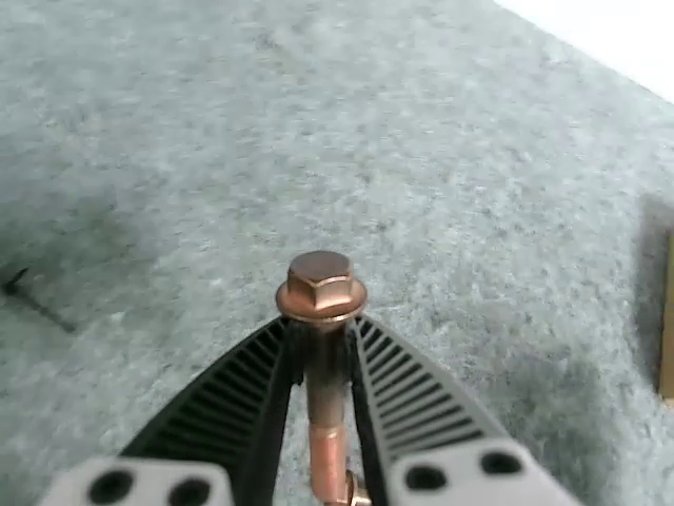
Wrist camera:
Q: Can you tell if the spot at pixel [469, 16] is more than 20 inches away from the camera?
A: No.
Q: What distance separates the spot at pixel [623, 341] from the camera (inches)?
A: 12.1
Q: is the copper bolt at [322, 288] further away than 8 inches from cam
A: No.
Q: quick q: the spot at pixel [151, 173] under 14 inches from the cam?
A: Yes.
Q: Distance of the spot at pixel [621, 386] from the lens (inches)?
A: 11.6
